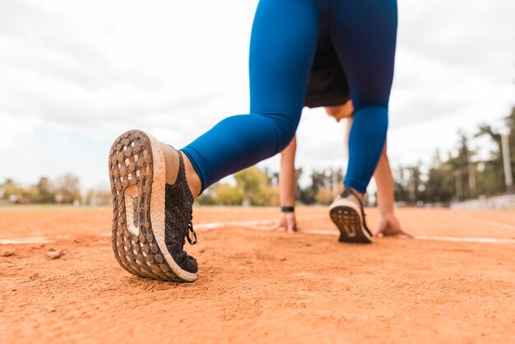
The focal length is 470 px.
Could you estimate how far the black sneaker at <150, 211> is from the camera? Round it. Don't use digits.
Seventy-three centimetres.
